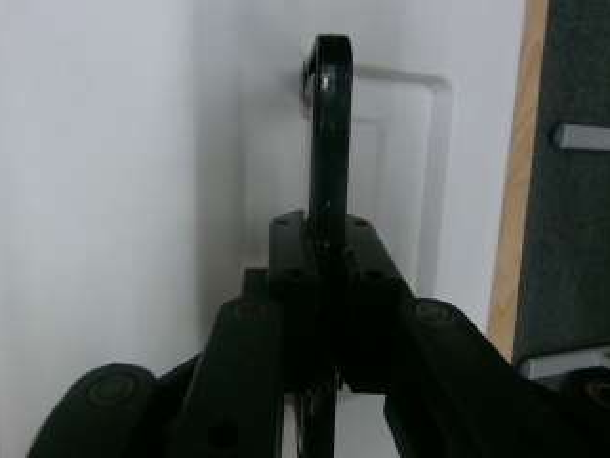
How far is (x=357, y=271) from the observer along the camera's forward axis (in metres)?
0.08

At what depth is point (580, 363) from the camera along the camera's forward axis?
142.9 centimetres

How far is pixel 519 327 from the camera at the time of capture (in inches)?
52.74

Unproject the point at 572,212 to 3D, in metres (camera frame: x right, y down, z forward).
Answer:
(0.830, -0.051, 1.343)

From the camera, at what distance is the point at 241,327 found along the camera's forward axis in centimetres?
6.8

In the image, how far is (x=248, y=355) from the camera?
0.06 m

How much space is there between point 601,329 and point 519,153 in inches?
56.89

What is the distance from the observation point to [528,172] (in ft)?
1.33

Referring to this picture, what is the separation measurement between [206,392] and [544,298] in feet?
5.01

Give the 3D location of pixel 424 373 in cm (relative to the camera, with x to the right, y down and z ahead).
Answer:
(1.8, 2.2, 6.4)

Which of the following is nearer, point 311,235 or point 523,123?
point 311,235

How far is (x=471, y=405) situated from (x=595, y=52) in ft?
5.08

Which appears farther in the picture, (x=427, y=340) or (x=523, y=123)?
(x=523, y=123)

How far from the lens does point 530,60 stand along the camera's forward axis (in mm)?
380

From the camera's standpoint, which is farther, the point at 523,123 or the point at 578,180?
the point at 578,180

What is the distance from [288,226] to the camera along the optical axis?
10.4 cm

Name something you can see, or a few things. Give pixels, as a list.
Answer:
- white lid (111,191)

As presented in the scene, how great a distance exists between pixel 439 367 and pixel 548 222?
1.44 meters
